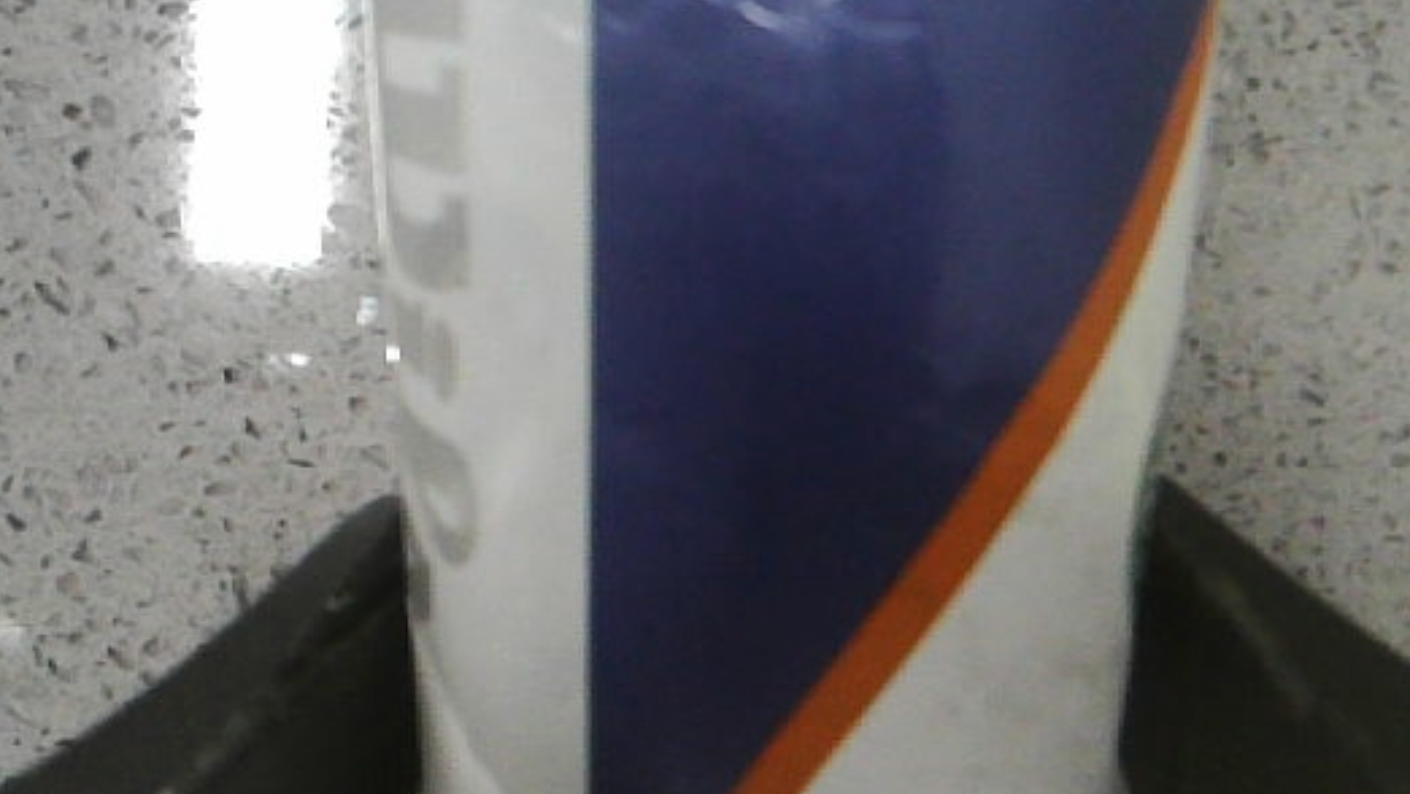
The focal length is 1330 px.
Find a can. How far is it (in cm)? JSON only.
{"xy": [771, 252], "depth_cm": 7.4}
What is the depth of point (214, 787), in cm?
7.2
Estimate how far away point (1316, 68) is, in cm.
17.4
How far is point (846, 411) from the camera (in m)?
0.08
